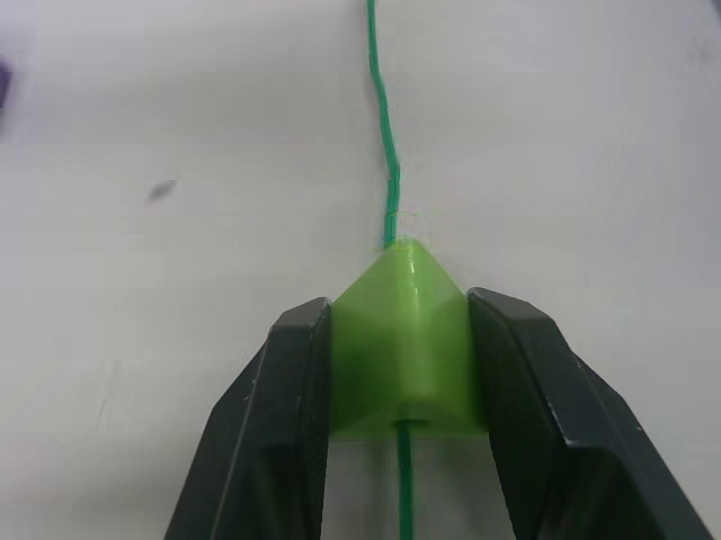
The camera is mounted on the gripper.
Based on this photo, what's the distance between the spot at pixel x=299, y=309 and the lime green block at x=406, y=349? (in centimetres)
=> approx. 2.3 centimetres
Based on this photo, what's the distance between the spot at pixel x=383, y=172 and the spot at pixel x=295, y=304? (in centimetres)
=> approx. 4.2 centimetres
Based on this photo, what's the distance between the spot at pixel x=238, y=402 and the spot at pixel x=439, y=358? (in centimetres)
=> approx. 3.4 centimetres
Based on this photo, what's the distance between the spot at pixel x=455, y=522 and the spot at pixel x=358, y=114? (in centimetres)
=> approx. 10.3 centimetres
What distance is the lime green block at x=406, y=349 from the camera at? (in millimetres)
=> approx. 76 millimetres
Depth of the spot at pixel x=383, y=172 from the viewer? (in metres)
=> approx. 0.117 metres
